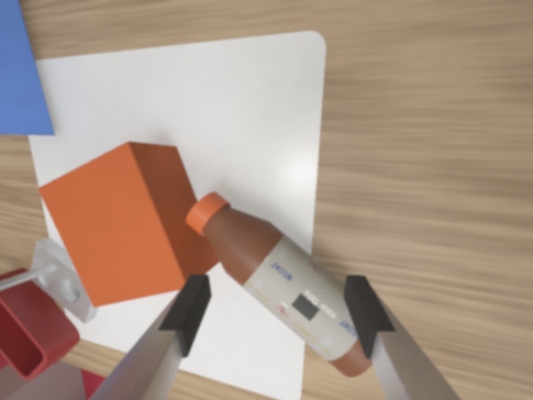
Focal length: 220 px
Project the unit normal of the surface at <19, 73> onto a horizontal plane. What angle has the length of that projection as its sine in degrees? Roughly 61 degrees
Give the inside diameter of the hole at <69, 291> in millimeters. Roughly 28 millimetres
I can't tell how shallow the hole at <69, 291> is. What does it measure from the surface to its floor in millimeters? Roughly 8 millimetres
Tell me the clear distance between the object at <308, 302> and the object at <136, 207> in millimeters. Roughly 6 millimetres
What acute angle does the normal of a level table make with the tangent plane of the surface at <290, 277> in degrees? Roughly 54 degrees
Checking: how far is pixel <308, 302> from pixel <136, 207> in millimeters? Roughly 125 millimetres
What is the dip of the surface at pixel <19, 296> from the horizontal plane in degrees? Roughly 90 degrees
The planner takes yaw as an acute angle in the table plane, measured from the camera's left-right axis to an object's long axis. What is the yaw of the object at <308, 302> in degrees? Roughly 36 degrees
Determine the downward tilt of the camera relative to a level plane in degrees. Roughly 70 degrees
